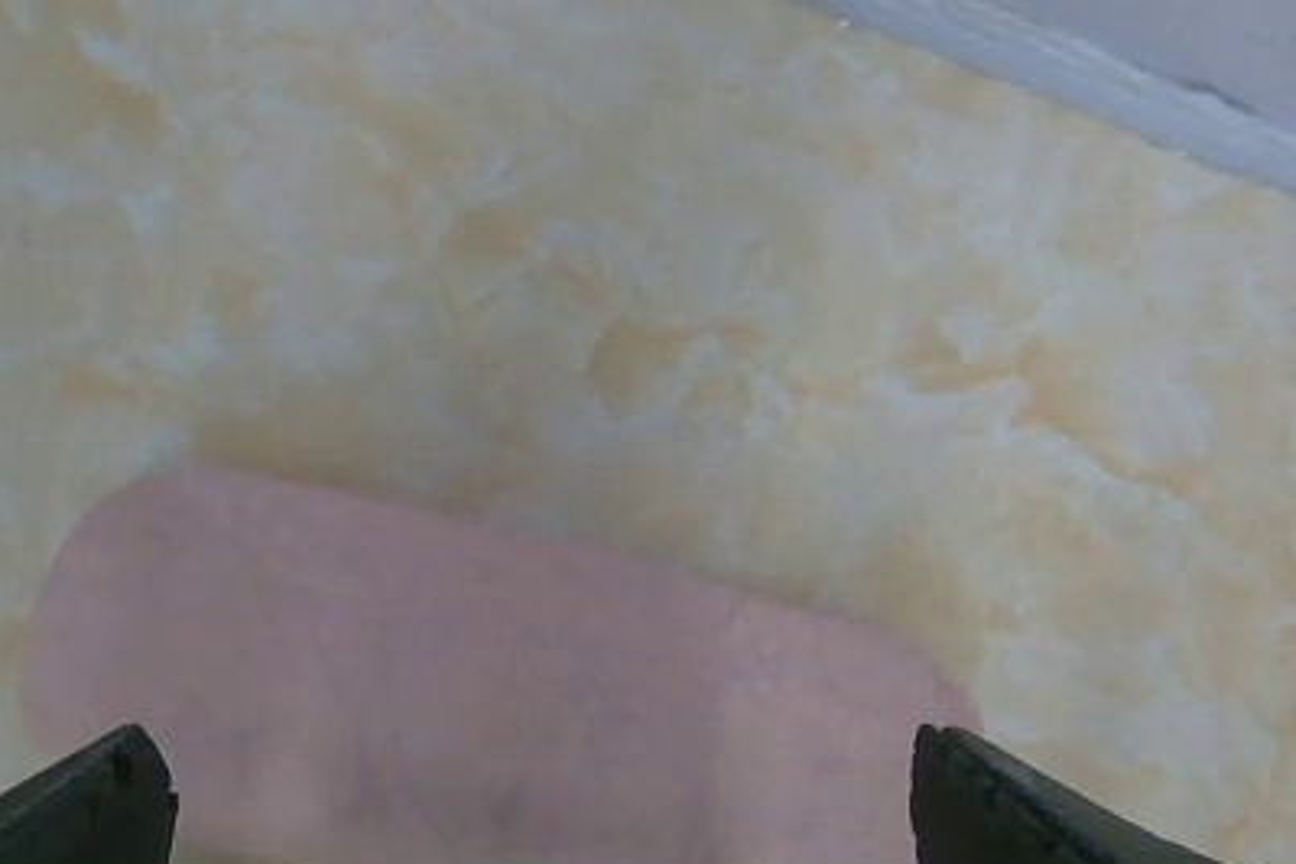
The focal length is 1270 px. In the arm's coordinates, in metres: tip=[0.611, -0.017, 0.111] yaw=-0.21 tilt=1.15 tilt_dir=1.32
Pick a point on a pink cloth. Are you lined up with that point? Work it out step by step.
Pink cloth: pixel (576, 742)
Going straight down, the gripper lands at: (513, 821)
Error right in the image ~ 0.011 m
Error up in the image ~ 0.012 m
Image right, in the arm's axes = (cos(yaw), sin(yaw)) = (cos(-0.21), sin(-0.21)) = (0.978, -0.208)
Image up, in the arm's axes = (-sin(yaw), cos(yaw)) = (0.208, 0.978)
Move = error right * image right + error up * image up = 0.011 * (0.978, -0.208) + 0.012 * (0.208, 0.978) = (0.013, 0.009) m
Target = tip + move = (0.611, -0.017) + (0.013, 0.009) = (0.624, -0.008) m
Length of the move = sqrt(0.013**2 + 0.009**2) = 0.016 m
Lined up (within 0.02 m)? 0.016 < 0.02, so yes
